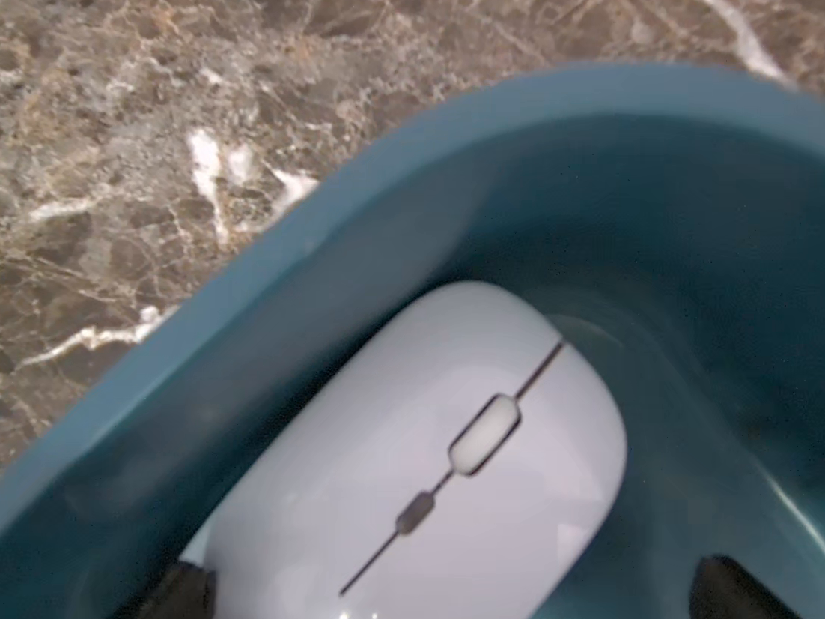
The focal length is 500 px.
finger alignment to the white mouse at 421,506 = left by 0.005 meters / up by 0.014 meters
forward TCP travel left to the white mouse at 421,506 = 0.006 meters
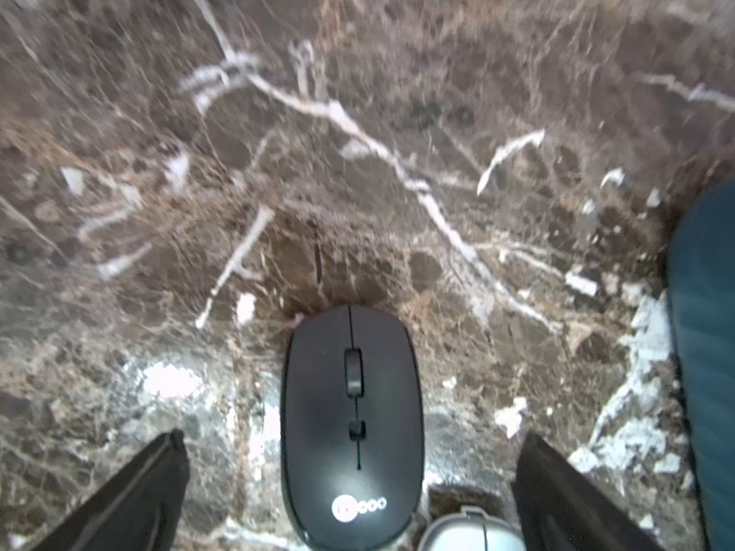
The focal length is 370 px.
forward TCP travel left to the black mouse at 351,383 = 0.042 meters
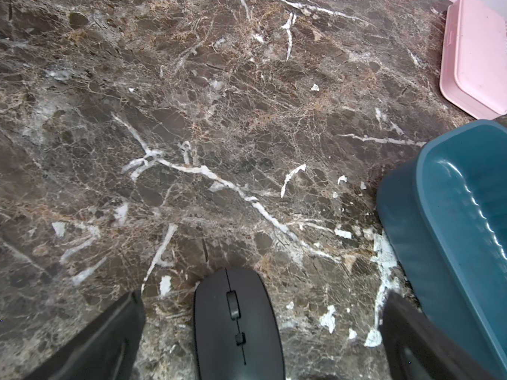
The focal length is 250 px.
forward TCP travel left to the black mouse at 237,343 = 0.034 meters
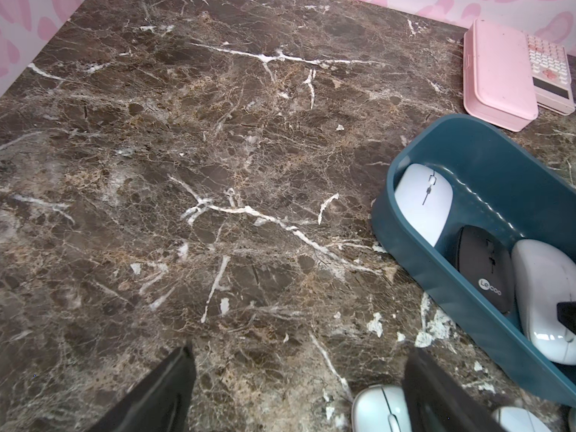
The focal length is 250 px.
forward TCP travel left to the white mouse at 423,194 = 0.180 meters
